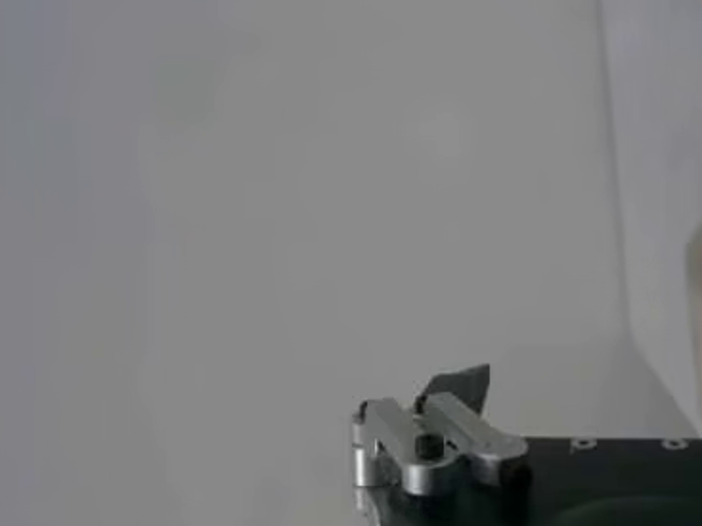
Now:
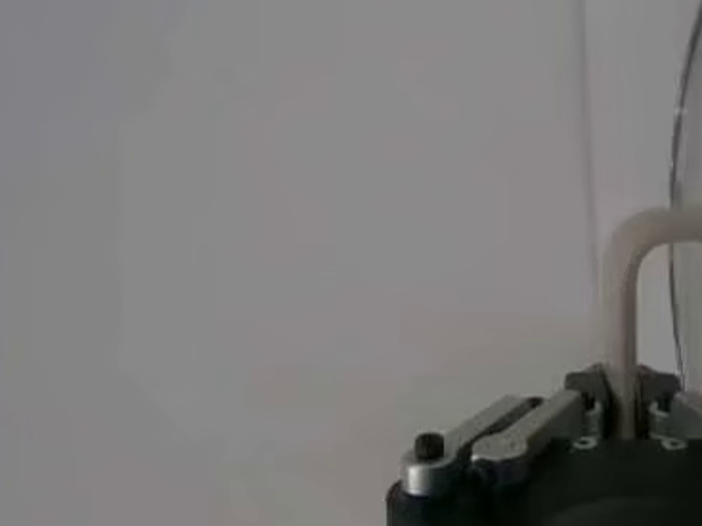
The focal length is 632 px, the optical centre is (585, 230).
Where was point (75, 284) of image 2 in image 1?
[158, 314]
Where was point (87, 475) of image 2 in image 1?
[165, 492]
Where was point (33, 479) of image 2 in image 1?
[118, 496]
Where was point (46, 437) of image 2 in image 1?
[130, 456]
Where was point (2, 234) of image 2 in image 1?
[96, 271]
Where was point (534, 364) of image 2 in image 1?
[571, 377]
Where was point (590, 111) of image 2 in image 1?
[617, 143]
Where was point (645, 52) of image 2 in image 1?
[674, 92]
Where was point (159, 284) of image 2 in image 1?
[232, 312]
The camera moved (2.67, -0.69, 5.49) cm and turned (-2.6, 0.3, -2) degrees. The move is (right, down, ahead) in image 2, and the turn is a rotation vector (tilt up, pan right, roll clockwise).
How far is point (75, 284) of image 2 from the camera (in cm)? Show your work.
Same point in image 1: (158, 314)
Lens distortion: too large to triangulate
Depth by eye ~ 50.8 cm
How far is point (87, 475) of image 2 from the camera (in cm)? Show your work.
Same point in image 1: (165, 492)
Lens distortion: too large to triangulate
Depth by eye ~ 54.5 cm
